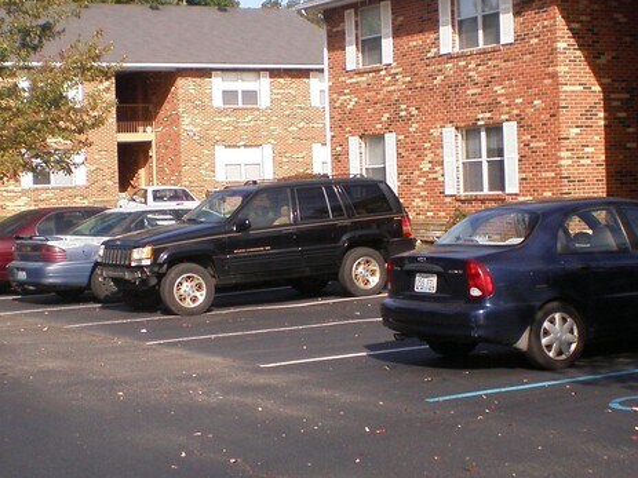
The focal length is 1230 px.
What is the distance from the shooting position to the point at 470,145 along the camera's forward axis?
2611cm

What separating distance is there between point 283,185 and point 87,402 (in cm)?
778

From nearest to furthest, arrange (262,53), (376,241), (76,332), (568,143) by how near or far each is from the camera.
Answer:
1. (76,332)
2. (376,241)
3. (568,143)
4. (262,53)

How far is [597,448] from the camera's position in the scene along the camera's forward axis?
8290 millimetres

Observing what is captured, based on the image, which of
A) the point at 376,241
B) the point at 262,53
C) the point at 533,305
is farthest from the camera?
the point at 262,53

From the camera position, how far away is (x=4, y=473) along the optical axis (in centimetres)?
796

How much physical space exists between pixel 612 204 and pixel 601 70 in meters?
12.7

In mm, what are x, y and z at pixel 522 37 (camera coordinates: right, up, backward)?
(4019, 3973, -24333)

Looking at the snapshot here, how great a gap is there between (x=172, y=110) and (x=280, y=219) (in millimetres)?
27329

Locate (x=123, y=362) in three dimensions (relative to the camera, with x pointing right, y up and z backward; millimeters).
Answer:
(-2038, -1291, -12753)

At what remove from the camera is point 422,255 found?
11.7 metres

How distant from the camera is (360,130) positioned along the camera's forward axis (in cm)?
2868

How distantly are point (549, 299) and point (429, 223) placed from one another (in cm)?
1511

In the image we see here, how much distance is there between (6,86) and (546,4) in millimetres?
10829

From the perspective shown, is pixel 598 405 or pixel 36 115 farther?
pixel 36 115

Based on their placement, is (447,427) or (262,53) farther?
(262,53)

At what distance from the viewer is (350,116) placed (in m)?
28.9

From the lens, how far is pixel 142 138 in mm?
45570

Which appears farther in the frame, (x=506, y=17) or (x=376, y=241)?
(x=506, y=17)

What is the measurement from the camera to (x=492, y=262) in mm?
11145

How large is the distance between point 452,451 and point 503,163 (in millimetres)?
17304

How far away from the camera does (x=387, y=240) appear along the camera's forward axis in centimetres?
1834

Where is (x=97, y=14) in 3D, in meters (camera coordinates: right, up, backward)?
(-8.35, 8.46, -45.73)
